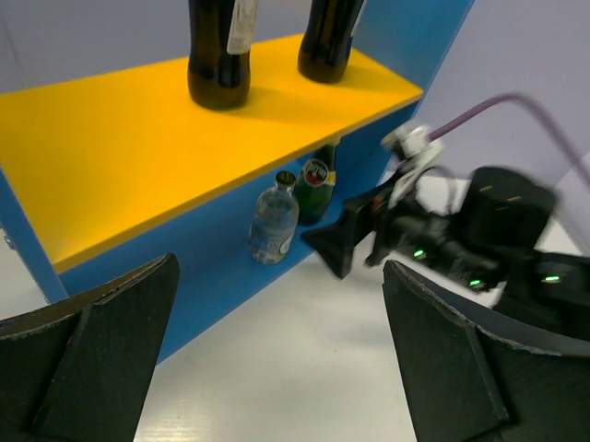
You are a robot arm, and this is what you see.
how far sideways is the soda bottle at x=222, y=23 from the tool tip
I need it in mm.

59 mm left

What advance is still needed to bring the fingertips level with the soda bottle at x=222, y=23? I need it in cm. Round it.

~25 cm

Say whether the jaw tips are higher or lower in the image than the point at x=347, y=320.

higher

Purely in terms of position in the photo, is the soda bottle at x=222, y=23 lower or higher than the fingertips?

higher

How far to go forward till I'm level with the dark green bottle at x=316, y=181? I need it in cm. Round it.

~34 cm

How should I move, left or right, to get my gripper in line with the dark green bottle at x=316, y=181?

right

